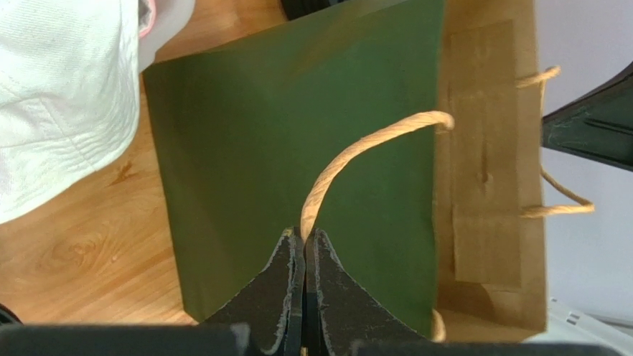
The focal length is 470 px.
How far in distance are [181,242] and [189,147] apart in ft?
0.30

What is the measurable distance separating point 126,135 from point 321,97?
0.340 feet

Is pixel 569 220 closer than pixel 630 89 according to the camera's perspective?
No

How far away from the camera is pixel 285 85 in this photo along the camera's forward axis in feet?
0.81

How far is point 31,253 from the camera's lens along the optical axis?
0.32 m

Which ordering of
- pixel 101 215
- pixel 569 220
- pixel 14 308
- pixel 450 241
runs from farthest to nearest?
1. pixel 569 220
2. pixel 101 215
3. pixel 14 308
4. pixel 450 241

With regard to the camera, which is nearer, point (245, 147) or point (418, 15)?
point (418, 15)

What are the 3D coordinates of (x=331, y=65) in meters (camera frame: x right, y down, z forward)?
(0.007, -0.054, 0.227)

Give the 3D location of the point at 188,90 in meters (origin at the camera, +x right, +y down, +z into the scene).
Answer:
(-0.089, -0.061, 0.320)

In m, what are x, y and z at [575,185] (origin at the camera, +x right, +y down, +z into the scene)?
(0.401, 0.012, 0.725)

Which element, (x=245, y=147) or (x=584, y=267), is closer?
(x=245, y=147)

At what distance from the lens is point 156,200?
1.272ft

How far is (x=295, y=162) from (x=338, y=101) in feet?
0.14

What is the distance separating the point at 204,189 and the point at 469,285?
187mm

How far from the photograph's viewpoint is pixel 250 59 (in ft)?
0.89

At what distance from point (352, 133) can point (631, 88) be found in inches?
7.72

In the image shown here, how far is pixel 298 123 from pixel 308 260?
0.457 feet

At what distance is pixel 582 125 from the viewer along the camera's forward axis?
310 mm

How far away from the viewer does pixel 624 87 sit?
298 millimetres

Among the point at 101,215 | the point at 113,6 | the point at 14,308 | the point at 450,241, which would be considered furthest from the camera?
the point at 101,215

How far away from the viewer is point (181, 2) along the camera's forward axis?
289 mm

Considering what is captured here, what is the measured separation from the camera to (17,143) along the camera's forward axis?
190 mm

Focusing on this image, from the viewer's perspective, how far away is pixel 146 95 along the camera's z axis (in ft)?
1.24
